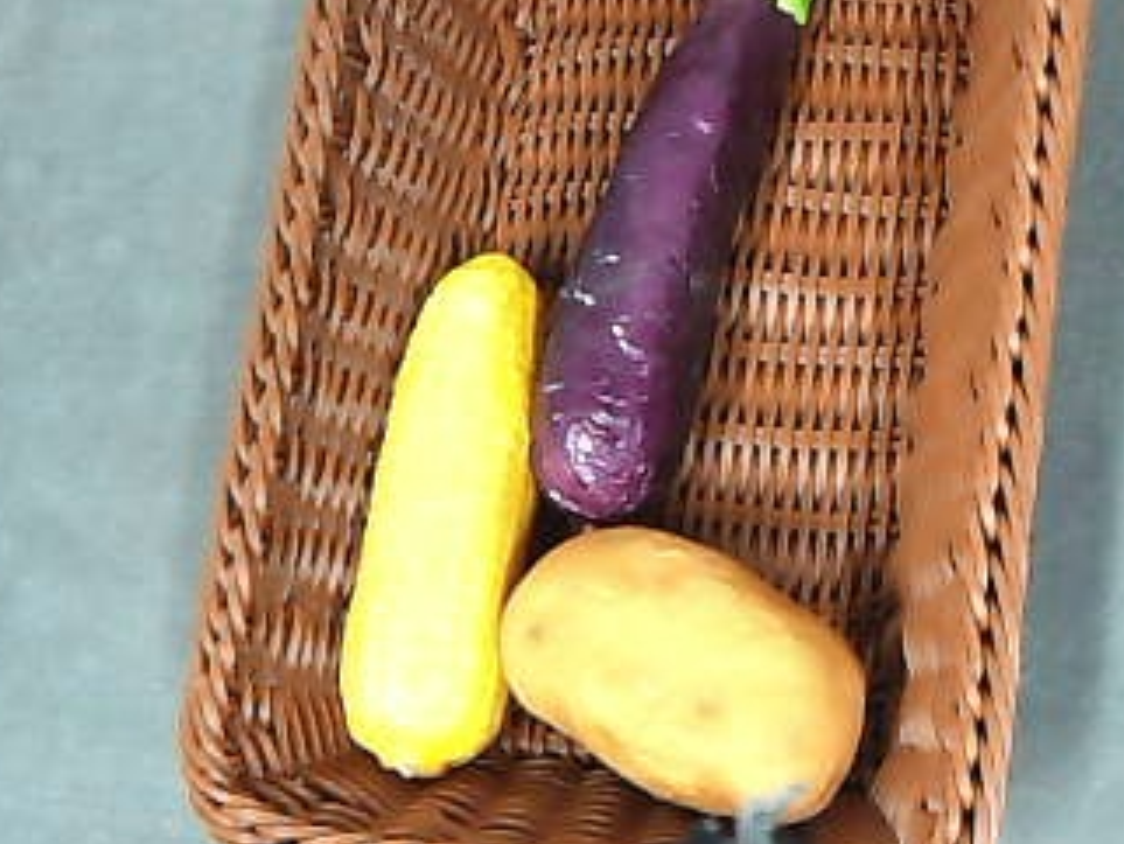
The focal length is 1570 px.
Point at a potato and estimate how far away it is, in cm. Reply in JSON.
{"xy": [684, 674], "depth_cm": 34.6}
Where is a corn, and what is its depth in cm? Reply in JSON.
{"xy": [442, 520], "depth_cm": 37.9}
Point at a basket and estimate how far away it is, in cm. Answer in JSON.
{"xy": [1006, 520], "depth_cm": 35.0}
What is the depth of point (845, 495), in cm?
40.7
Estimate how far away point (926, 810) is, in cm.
34.9
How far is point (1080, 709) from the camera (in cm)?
40.1
